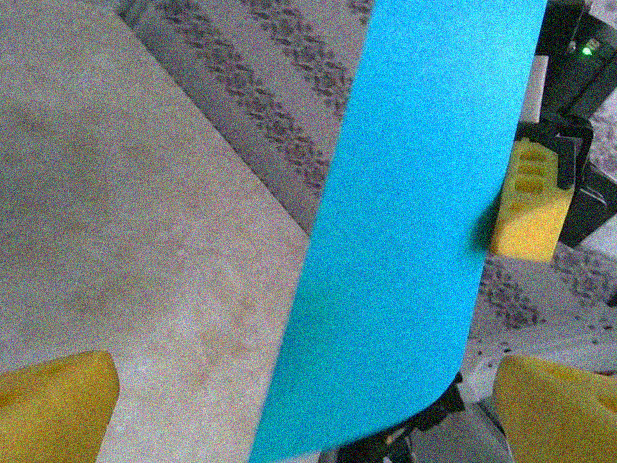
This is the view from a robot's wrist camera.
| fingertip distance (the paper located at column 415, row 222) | 0.075 meters |
